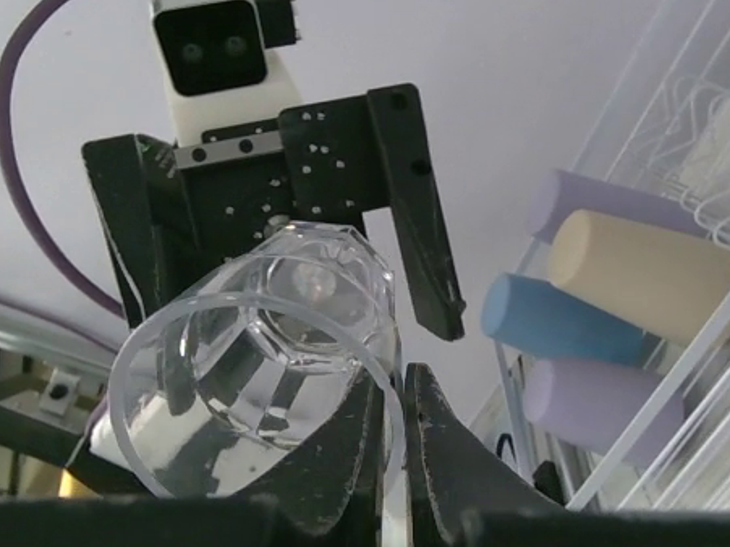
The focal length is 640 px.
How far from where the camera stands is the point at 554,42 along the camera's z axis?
64.5cm

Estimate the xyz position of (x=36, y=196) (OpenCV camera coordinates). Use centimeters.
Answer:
(-40.0, -9.4, 80.5)

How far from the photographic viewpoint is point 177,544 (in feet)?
0.108

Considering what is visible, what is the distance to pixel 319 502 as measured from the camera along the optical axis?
7.2 cm

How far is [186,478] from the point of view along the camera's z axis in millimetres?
145

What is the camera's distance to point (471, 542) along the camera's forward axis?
1.31 inches

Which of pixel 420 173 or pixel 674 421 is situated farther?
pixel 674 421

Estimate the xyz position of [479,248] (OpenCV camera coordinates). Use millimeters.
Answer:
(142, -31, 777)

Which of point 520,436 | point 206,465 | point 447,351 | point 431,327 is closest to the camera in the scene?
point 206,465

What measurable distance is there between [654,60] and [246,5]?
520mm

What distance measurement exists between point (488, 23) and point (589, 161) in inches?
6.90

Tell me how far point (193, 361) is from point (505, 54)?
59.2 centimetres

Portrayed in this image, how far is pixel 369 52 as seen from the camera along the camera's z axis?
0.671 meters

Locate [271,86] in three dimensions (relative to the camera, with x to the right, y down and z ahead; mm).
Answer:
(-42, -83, 289)

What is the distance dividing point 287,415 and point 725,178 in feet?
1.749

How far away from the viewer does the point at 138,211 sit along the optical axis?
244 mm

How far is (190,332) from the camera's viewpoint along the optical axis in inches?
5.85

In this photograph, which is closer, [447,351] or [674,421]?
[674,421]

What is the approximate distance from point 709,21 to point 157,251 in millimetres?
615

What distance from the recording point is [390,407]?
0.115 m

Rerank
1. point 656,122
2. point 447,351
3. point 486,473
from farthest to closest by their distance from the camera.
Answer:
1. point 447,351
2. point 656,122
3. point 486,473

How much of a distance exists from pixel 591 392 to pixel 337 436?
0.410 metres

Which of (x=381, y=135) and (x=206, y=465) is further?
(x=381, y=135)
